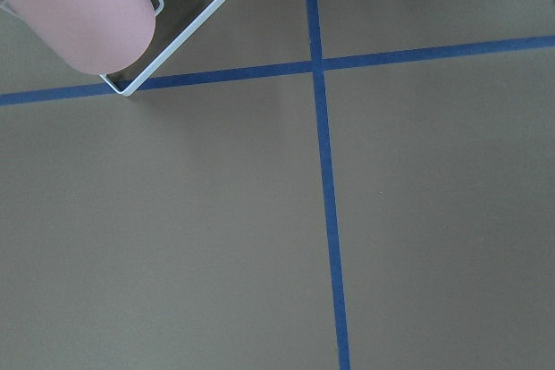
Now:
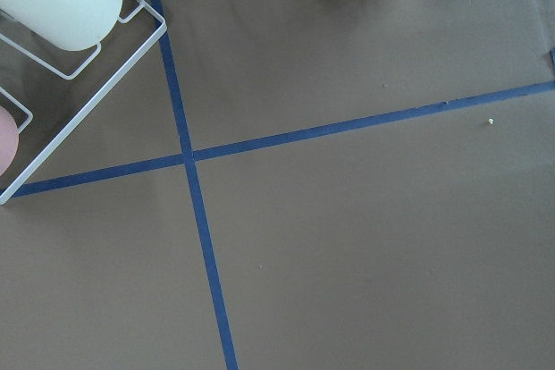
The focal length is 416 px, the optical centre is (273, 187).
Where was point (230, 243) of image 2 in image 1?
[351, 163]
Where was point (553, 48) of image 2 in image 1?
out of view
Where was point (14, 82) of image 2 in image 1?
out of view
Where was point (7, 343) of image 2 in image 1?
[125, 232]
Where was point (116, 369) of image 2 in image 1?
[224, 272]
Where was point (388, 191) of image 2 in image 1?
[538, 127]
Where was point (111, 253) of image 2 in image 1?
[229, 158]
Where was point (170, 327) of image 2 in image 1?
[280, 240]
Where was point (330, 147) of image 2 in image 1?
[478, 69]
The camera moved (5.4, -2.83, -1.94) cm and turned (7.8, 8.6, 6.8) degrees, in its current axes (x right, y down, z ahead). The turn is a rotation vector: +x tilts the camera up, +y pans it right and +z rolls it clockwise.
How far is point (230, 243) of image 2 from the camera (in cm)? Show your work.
Same point in image 1: (351, 163)
Lens distortion: small
With the camera's turn undone = (351, 163) rotated by (-7.8, -8.6, -6.8) degrees = (288, 214)
Shift in x = 288 - 230 = 58 px
Pixels from centre = 288 - 273 = 15 px
Depth = (focal length * move right - pixels from centre * move ahead) / shift = (416 * 5.4 - 15 * (-1.94)) / 58 = (2246.4 - (-29.1)) / 58 = 2275.5 / 58 = 39.2 cm
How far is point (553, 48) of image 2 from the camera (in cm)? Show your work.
Same point in image 1: out of view, so can't triangulate
Depth ~ 44.9 cm
